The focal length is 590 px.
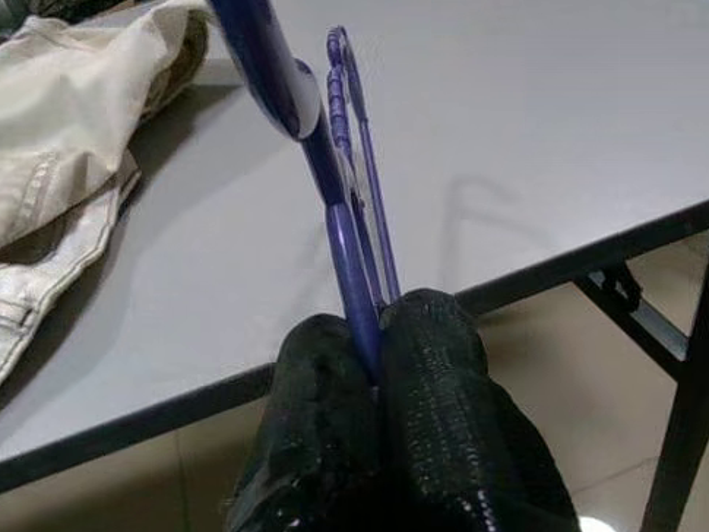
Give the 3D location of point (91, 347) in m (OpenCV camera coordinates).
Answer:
(-0.105, 0.032, 0.231)

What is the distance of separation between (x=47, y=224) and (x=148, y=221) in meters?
0.047

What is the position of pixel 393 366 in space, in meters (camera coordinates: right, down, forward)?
(0.005, 0.013, 0.075)

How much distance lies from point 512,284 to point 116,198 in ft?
0.648

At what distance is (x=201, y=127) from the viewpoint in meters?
0.379

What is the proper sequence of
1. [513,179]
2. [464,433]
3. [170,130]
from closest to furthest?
1. [464,433]
2. [513,179]
3. [170,130]

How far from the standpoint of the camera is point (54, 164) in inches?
11.42

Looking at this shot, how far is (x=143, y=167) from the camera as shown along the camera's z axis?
0.347 metres

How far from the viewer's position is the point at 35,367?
225 mm

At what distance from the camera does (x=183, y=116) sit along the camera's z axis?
39.6cm

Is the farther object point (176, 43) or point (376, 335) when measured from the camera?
point (176, 43)

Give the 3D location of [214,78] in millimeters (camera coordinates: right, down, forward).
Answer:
(-102, -136, 432)

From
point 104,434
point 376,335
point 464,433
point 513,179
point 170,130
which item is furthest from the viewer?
point 170,130

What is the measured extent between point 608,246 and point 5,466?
0.765 ft

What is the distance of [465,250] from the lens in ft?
0.786

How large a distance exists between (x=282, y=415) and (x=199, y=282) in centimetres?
19.7

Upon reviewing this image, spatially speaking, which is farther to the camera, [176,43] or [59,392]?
[176,43]

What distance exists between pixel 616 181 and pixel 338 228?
0.665ft

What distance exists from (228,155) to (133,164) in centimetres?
5.3

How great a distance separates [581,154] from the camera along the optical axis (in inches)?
11.13

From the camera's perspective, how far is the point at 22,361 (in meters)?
0.229

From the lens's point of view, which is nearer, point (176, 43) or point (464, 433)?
point (464, 433)

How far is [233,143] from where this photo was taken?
355 millimetres
